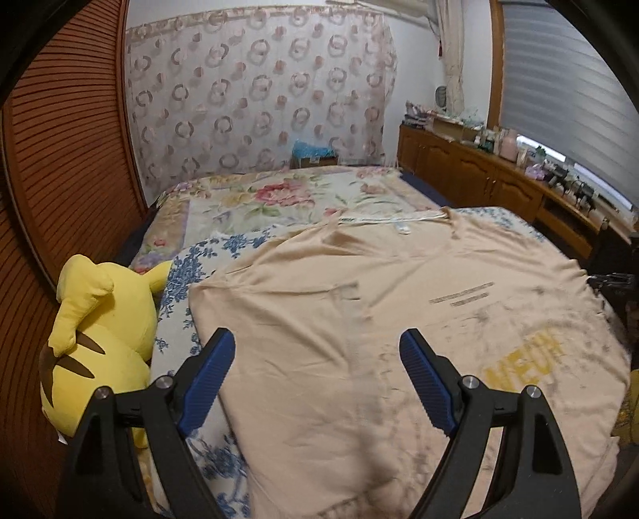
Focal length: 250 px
Give the depth of point (x=421, y=308) relative to the camera. [metres] Answer in JSON.
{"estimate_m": 0.225}

What is the distance between the camera and point (x=410, y=144) in metres? Answer in JSON.
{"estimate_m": 1.969}

Quick one: depth of point (x=231, y=261) in metres? Answer in JSON.
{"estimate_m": 0.283}

If I'm looking through this camera, how far away is point (x=257, y=244) in metres? Answer in JSON.
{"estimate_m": 0.313}

